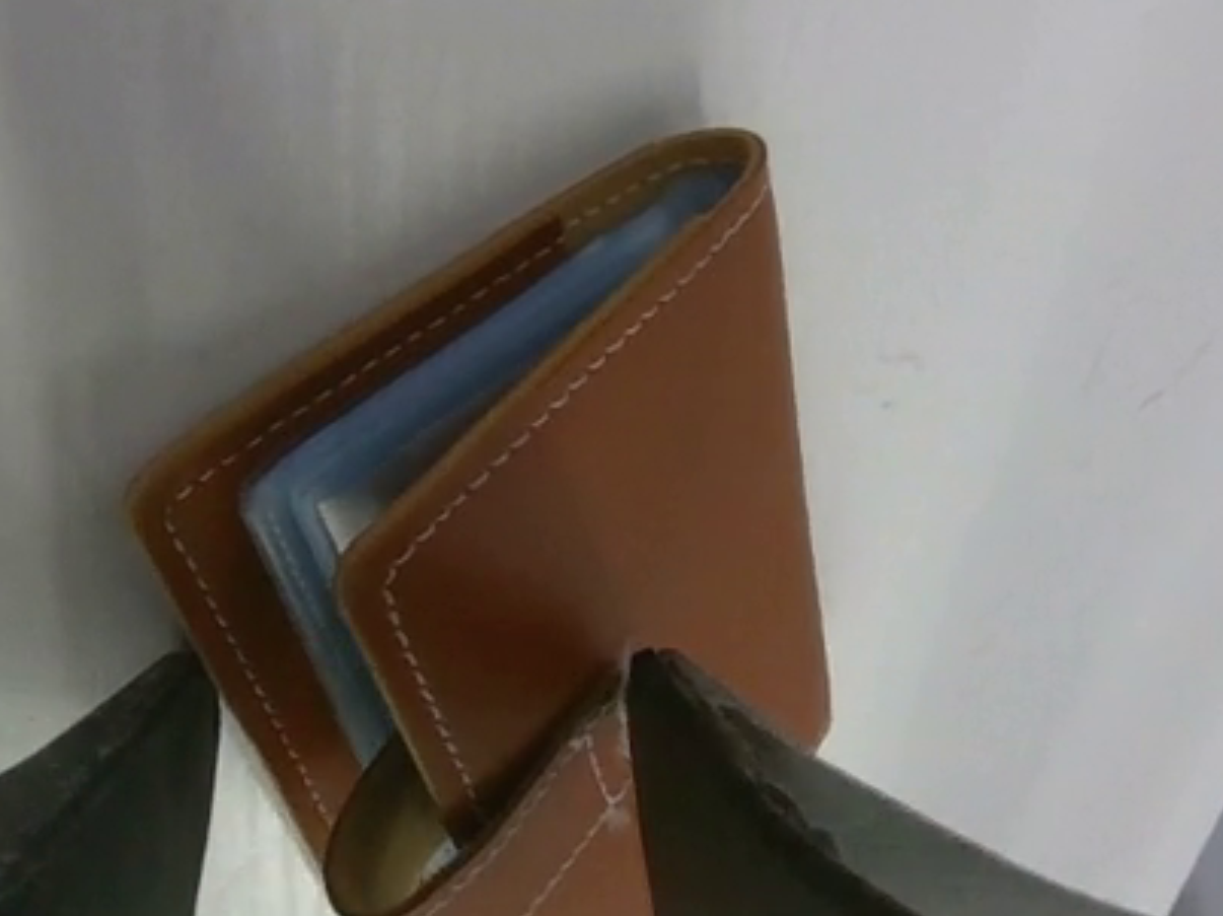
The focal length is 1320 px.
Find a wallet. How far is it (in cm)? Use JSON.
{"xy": [485, 506], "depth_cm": 12.9}
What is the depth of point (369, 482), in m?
0.135
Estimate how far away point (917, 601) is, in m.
0.233
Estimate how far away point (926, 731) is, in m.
0.259
